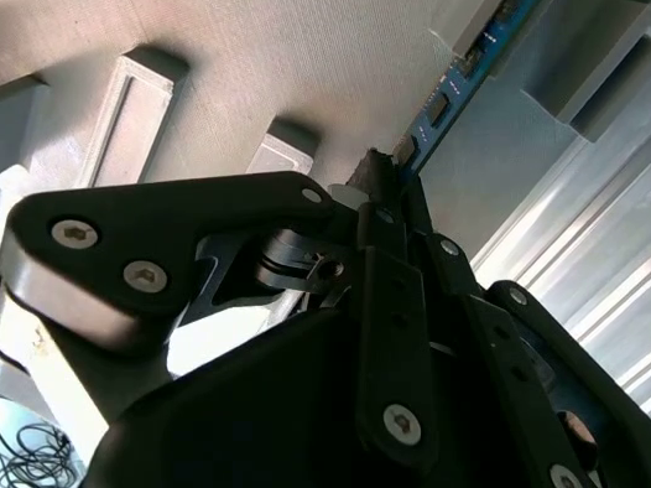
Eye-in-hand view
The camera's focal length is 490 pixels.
Hey, which is nearer the camera, point x=146, y=367 or point x=41, y=113?
point x=146, y=367

Estimate how far from the lens point x=451, y=200 is. In cm, please.
17.4

Does the camera see point x=488, y=275 from a shorter distance than point x=525, y=191? Reply YES or NO.
NO

Can you tell how far point x=46, y=453 is from the camera, in cm?
151.3

